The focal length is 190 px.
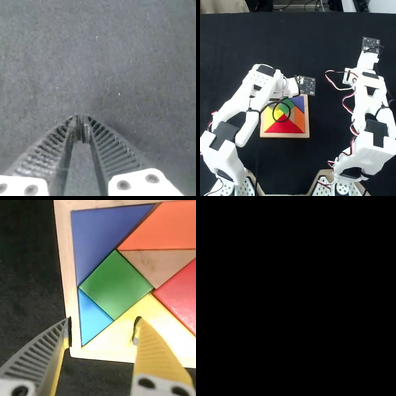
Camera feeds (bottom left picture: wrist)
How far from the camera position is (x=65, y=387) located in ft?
0.60

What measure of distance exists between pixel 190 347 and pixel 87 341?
2.97 inches

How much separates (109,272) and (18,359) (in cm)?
7.5

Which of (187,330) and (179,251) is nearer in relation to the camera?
(179,251)

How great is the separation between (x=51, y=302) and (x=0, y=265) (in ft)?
0.16

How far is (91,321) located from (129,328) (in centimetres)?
2.9

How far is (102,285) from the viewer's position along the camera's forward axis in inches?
5.04

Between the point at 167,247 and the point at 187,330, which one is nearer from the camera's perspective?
the point at 167,247

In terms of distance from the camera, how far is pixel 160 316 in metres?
0.14

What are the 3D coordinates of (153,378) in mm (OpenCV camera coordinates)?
(22, 32, 76)

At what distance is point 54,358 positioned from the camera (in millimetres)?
92

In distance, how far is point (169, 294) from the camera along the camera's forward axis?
0.414ft

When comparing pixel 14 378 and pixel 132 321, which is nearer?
pixel 14 378

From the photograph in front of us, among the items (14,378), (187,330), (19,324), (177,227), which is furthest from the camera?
(19,324)

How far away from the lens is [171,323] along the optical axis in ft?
0.45

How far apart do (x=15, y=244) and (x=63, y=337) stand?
0.253ft

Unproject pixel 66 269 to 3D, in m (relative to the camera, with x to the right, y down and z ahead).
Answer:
(-0.022, -0.020, 0.129)

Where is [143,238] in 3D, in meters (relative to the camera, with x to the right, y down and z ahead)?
(0.027, -0.036, 0.115)

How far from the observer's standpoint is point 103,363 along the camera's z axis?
16.4 centimetres

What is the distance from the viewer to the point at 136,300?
5.13 inches

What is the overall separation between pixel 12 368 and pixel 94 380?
0.11 metres

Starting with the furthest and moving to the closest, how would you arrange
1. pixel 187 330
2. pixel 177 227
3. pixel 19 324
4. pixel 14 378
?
pixel 19 324 → pixel 187 330 → pixel 177 227 → pixel 14 378

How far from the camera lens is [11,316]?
15.6 cm
